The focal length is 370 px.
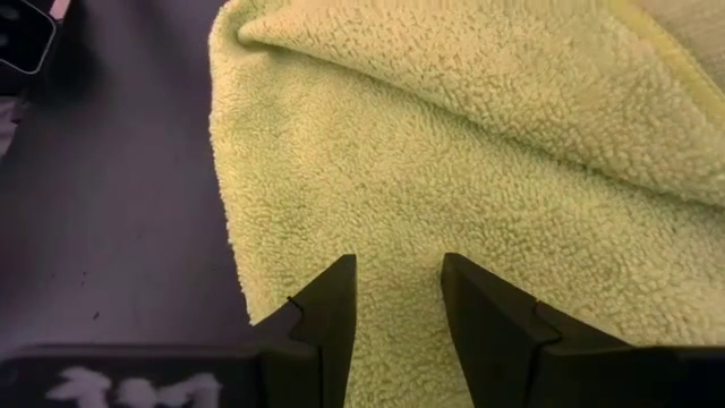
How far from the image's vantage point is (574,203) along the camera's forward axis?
0.11m

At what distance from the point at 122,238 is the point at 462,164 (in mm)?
145

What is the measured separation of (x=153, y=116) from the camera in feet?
0.59

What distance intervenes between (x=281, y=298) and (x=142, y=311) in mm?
63

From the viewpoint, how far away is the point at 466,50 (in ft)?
0.40

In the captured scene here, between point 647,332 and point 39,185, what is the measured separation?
26.4 cm

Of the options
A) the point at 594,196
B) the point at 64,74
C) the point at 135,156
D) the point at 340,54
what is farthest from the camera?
the point at 64,74

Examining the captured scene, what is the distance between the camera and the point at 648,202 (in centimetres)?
10.4

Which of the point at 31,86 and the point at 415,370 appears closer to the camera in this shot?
the point at 415,370

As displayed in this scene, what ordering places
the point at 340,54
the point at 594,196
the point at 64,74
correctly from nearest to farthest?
the point at 594,196, the point at 340,54, the point at 64,74

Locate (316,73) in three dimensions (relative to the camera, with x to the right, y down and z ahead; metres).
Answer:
(-0.020, -0.054, 0.150)

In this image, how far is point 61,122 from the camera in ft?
0.66

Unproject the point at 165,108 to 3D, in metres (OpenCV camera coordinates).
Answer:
(-0.098, -0.048, 0.180)

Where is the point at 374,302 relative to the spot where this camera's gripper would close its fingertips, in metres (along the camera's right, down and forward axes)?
(-0.007, 0.012, 0.005)

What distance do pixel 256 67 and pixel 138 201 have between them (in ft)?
0.26

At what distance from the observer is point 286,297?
121mm

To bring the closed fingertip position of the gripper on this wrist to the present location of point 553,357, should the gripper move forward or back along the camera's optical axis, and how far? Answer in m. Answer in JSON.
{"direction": "back", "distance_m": 0.055}

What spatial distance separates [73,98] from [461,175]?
8.74 inches

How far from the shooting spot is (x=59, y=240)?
16.9 centimetres

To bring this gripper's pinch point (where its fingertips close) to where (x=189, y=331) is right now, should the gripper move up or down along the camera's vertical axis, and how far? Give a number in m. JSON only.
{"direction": "down", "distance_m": 0.027}

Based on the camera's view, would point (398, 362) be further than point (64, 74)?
No

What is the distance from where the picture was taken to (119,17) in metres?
0.22

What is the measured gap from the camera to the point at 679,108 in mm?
98

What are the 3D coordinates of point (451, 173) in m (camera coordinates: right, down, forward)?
(0.028, -0.010, 0.119)

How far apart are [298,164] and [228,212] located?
31mm

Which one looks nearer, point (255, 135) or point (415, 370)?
point (415, 370)

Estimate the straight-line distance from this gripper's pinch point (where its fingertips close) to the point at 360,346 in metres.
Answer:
0.03
